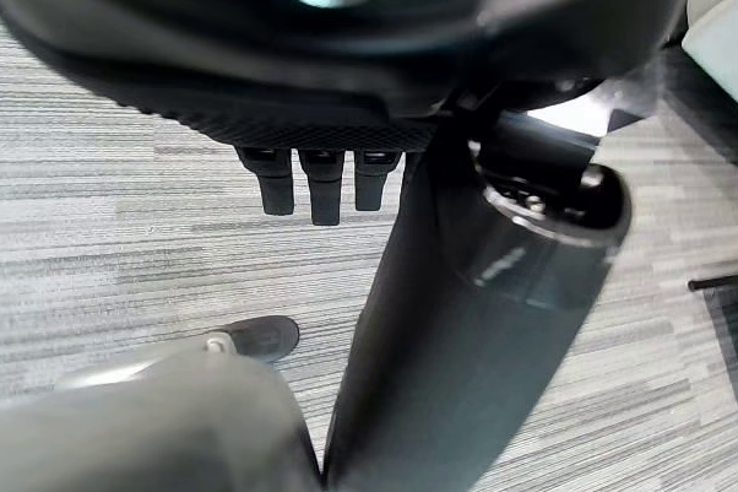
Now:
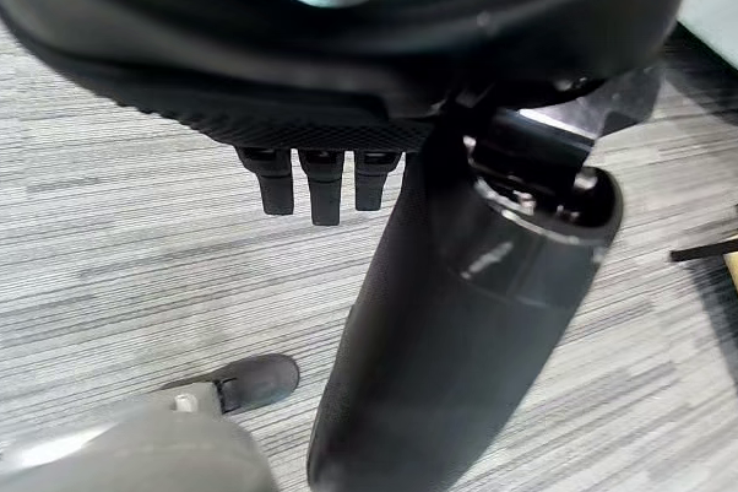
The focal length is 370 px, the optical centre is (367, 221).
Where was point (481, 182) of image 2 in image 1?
on the gripper
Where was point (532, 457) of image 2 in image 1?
[560, 449]
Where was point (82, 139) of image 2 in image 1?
hidden
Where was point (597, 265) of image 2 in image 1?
on the gripper
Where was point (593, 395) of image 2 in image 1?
[617, 400]
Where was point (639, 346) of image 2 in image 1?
[659, 361]
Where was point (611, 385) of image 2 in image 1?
[632, 394]
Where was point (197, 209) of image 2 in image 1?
hidden
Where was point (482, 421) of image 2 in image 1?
on the gripper
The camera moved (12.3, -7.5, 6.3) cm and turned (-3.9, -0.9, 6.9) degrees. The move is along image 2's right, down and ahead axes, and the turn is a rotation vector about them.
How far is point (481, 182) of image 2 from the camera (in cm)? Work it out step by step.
Match in image 1: it moves with the camera, so can't triangulate
Depth ≈ 6.0 cm
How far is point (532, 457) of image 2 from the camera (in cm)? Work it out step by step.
Match in image 1: (560, 449)
Lens distortion: small
With the camera's turn undone = (560, 449) rotated by (3.9, 0.9, -6.9) degrees = (584, 393)
Disparity in y = 393 - 457 = -64 px
Pixels from centre = 393 - 221 = 172 px
Depth = (focal length · move down - pixels from centre · move ahead) / disparity = (370 · (-7.5) - 172 · 6.3) / (-64) = (-2775 - 1083.6) / (-64) = -3858.6 / (-64) = 60.3 cm
